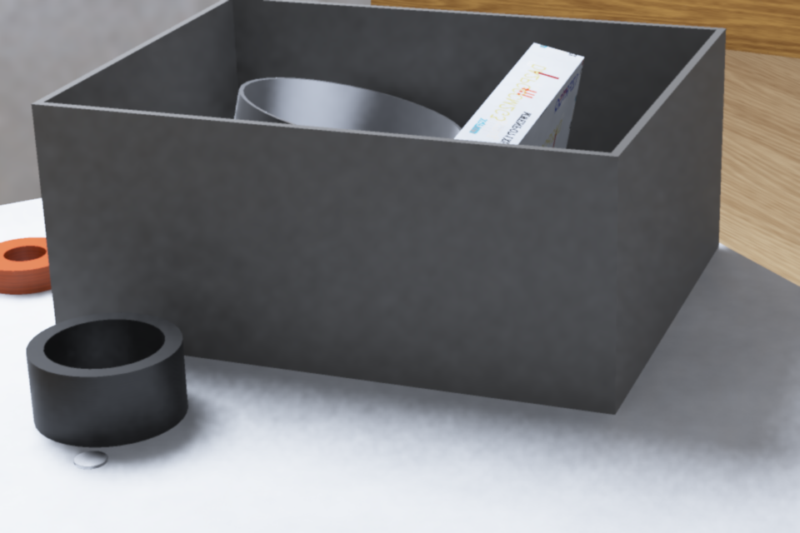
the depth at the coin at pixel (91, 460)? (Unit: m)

1.15

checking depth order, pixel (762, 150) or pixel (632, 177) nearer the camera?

pixel (632, 177)

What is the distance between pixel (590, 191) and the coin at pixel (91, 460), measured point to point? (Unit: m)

0.34

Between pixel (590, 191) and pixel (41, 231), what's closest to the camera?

pixel (590, 191)

